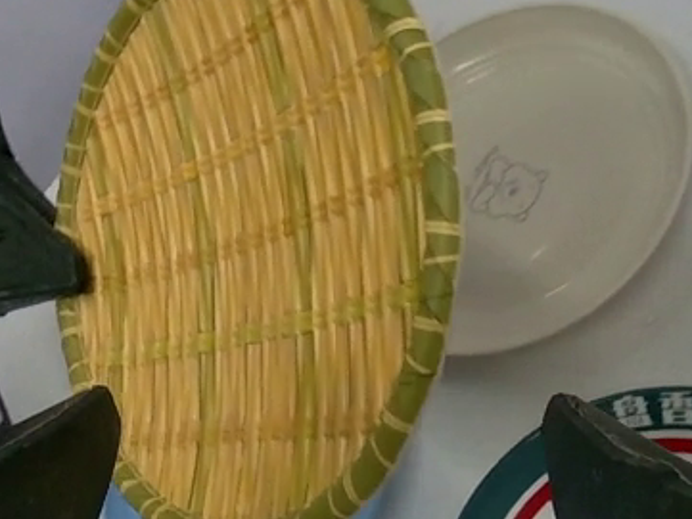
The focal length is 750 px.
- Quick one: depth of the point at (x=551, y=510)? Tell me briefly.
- About 0.315 metres.
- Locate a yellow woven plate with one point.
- (x=255, y=221)
